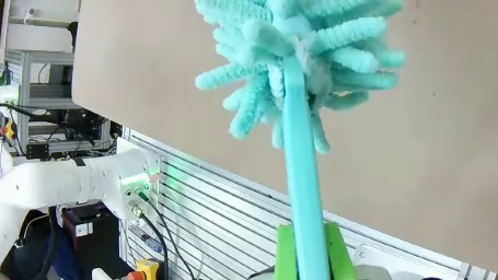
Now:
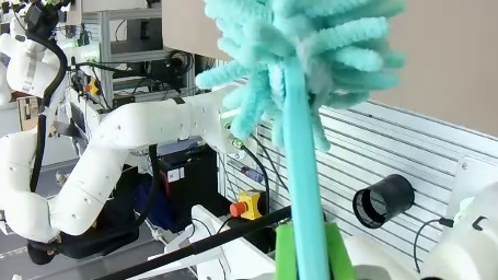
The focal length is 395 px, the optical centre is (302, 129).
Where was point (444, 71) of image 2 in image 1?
[339, 164]
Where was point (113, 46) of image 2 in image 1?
[33, 89]
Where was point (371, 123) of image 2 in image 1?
[270, 203]
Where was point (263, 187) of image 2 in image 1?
[162, 257]
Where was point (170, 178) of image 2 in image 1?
[78, 233]
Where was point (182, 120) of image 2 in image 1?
[80, 184]
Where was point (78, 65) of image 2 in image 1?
out of view
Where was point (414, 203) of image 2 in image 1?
out of view
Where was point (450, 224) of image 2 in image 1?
out of view
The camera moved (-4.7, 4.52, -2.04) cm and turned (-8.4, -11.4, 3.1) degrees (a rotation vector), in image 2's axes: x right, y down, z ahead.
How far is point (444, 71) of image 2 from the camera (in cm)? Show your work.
Same point in image 1: (339, 164)
Lens distortion: too large to triangulate
Estimated depth ≈ 52.2 cm
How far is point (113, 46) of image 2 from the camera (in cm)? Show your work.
Same point in image 1: (33, 89)
Lens distortion: too large to triangulate
Estimated depth ≈ 254.3 cm
